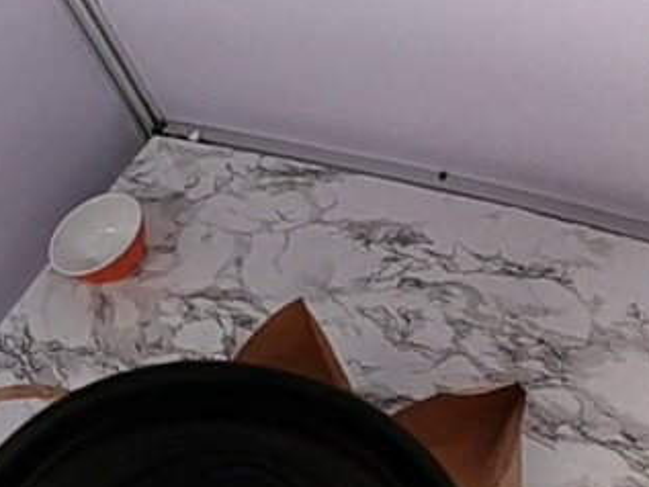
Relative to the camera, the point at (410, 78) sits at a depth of 68.6 centimeters.
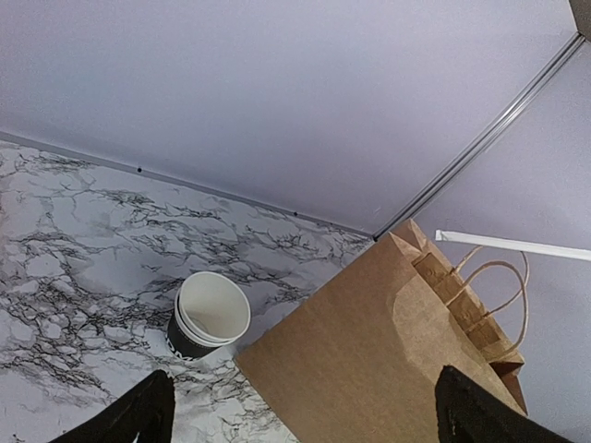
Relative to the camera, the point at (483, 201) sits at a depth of 77.7 centimeters.
